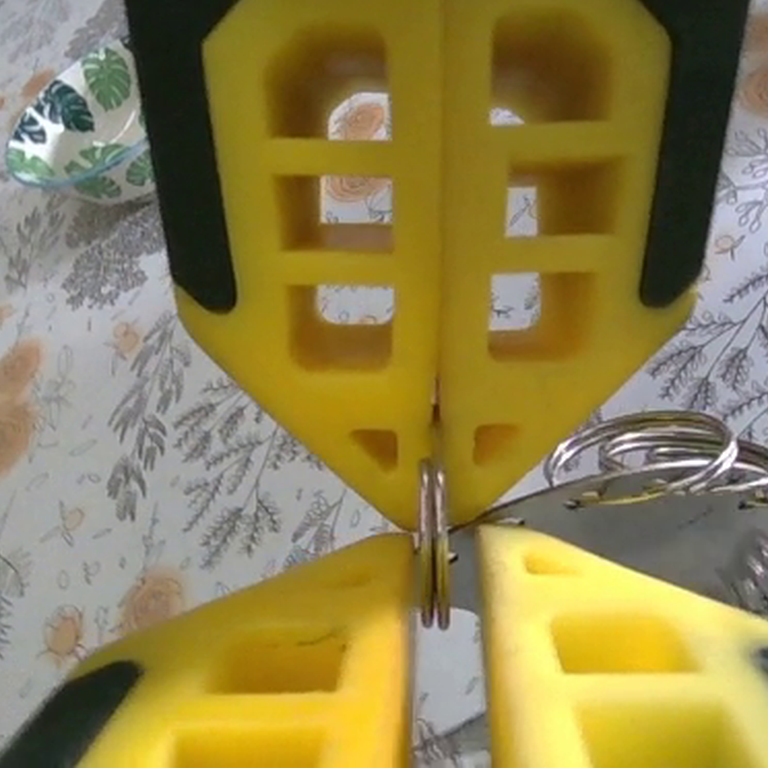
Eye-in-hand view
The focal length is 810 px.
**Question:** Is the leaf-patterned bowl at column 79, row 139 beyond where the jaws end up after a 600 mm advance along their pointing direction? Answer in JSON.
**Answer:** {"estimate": false}

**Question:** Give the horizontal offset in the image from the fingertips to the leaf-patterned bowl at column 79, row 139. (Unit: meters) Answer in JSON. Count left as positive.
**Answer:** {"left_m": 0.212}

